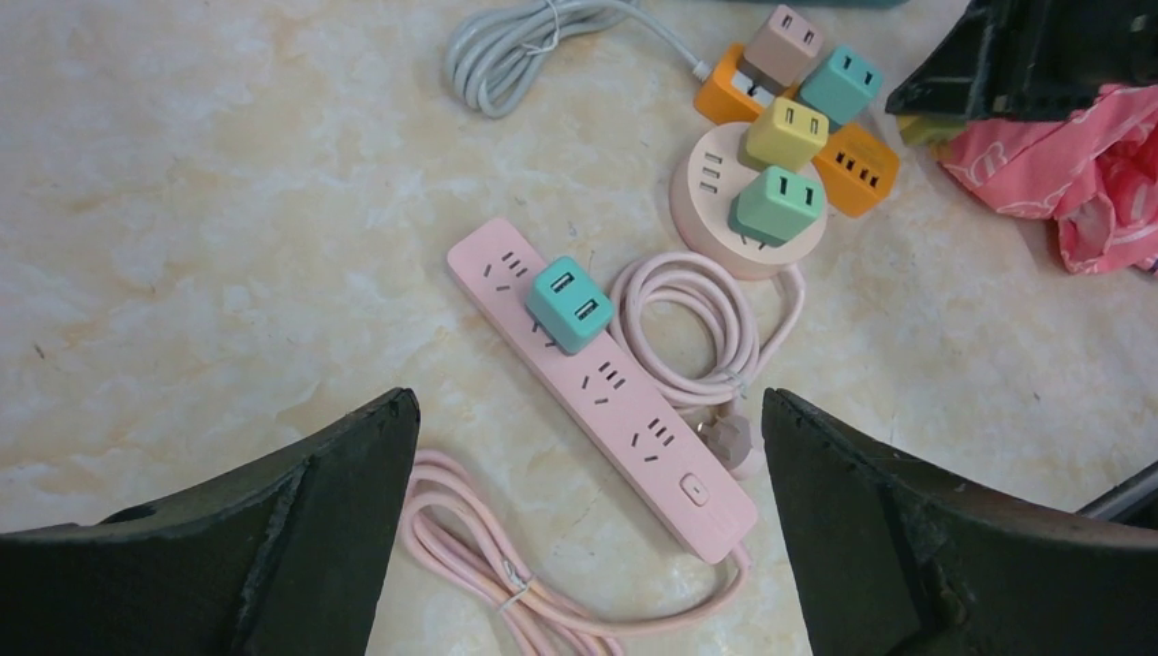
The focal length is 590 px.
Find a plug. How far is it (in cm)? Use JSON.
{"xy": [568, 304], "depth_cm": 29.0}
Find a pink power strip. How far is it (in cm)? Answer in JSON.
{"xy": [597, 381], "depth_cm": 33.0}
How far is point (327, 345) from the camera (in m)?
0.33
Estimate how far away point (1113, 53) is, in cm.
30.9
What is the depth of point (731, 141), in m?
0.41
